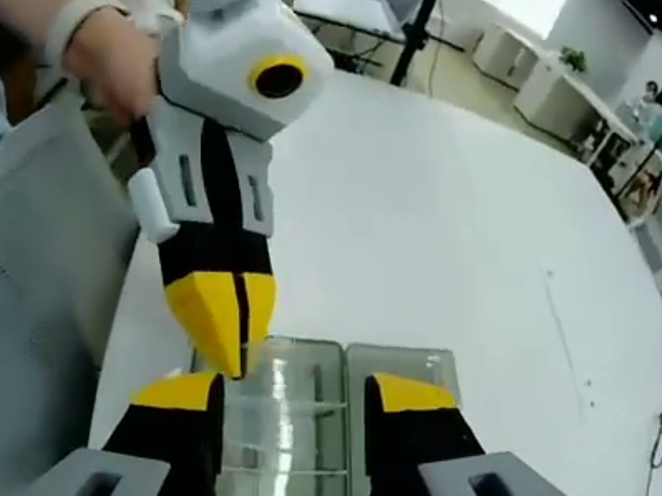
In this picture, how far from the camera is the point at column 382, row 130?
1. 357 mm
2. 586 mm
2. 586 mm

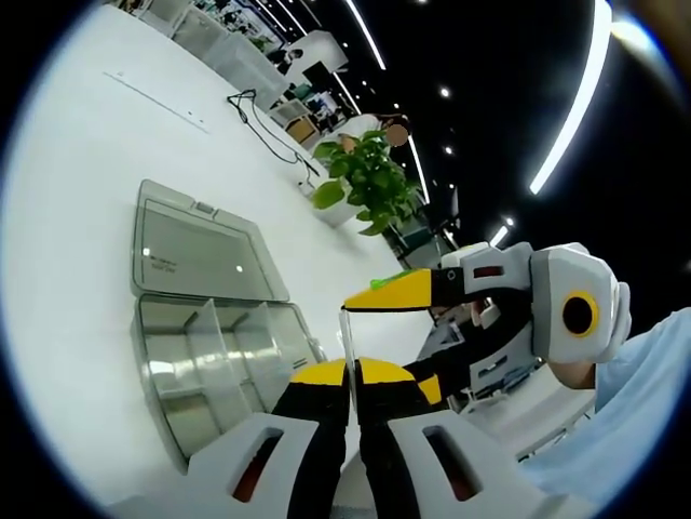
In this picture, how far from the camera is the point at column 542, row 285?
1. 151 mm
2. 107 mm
2. 107 mm

